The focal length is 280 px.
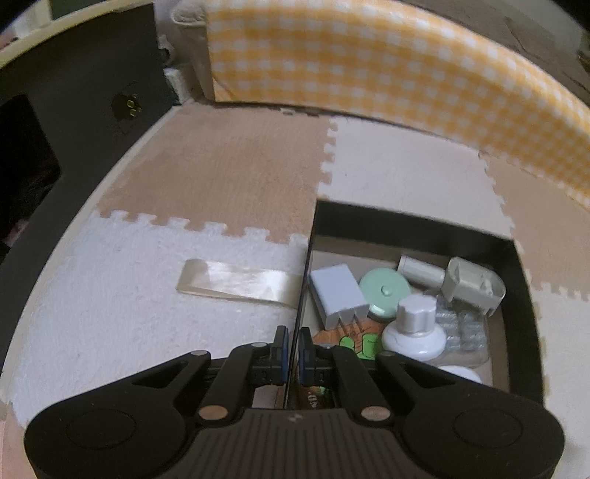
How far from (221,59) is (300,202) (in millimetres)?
310

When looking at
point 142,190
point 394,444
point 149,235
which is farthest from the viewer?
point 142,190

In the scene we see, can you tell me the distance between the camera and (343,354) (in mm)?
97

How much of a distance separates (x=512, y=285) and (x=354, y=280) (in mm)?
158

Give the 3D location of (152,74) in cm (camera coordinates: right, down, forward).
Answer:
(-25.3, -34.8, 35.3)

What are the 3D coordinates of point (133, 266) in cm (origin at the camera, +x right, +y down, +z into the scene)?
(-17.0, -0.3, 25.6)

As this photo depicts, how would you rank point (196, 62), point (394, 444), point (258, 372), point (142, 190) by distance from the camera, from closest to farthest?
point (394, 444) → point (258, 372) → point (142, 190) → point (196, 62)

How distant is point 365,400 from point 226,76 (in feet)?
1.67

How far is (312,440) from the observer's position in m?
0.05

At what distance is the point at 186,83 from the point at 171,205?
1.105 feet

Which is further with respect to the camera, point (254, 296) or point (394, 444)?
point (254, 296)

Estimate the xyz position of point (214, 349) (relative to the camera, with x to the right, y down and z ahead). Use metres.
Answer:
(-0.066, 0.068, 0.217)

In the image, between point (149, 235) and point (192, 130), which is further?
point (192, 130)

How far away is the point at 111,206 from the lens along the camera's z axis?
0.30 meters

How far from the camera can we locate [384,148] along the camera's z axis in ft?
1.25

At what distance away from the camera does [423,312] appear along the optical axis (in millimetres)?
172

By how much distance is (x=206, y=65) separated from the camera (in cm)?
37.7

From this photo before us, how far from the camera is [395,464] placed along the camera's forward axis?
0.137ft

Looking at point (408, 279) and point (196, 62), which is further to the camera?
point (196, 62)

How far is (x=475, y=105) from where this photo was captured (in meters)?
0.32

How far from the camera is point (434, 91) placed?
1.095 ft

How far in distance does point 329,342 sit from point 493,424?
0.17m

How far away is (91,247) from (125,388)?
0.29 m
